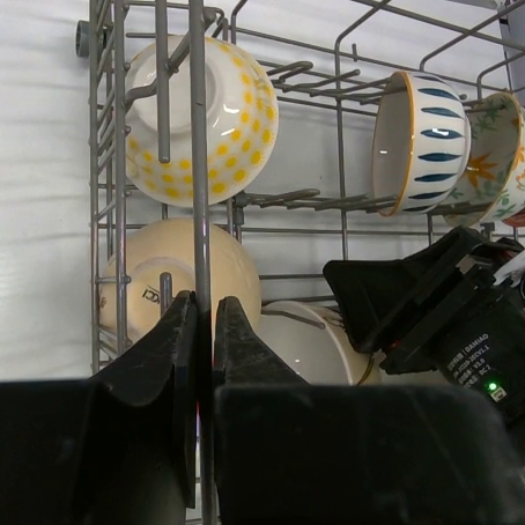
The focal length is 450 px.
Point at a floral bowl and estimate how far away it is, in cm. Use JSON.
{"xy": [509, 154], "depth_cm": 33.7}
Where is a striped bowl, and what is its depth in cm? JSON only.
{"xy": [421, 128], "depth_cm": 29.6}
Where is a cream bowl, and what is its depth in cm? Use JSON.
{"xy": [160, 248], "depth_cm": 27.1}
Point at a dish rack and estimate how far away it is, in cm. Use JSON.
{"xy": [345, 94], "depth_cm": 43.0}
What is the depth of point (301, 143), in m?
0.423
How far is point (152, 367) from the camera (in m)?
0.086
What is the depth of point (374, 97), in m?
0.424
